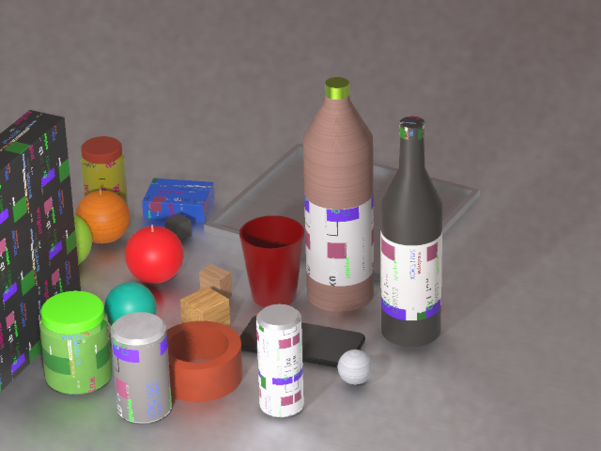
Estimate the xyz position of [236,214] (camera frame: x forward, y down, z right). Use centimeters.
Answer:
(284.6, -1.5, -9.0)

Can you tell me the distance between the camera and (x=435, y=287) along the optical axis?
253.4 centimetres

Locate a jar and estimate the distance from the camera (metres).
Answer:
[75,343], 2.447 metres

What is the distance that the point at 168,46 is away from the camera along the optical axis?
130.38 inches

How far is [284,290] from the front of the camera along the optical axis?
2633 millimetres

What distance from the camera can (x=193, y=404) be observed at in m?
2.471

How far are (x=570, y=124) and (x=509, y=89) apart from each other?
0.142 meters

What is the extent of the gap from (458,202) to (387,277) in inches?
14.30

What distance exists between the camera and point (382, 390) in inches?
97.90

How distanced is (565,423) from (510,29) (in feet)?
3.513

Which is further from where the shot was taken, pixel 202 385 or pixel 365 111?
pixel 365 111

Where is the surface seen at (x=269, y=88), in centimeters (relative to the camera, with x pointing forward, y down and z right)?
(317.6, -21.3, -4.9)

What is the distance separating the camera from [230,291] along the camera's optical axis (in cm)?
266.9

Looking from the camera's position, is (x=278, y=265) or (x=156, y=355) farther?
(x=278, y=265)

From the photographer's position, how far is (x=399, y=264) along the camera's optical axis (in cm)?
250.5

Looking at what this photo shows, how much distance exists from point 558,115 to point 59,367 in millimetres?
977

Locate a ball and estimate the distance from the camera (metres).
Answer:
[355, 366], 2.471 metres

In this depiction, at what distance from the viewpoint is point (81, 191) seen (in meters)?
2.918
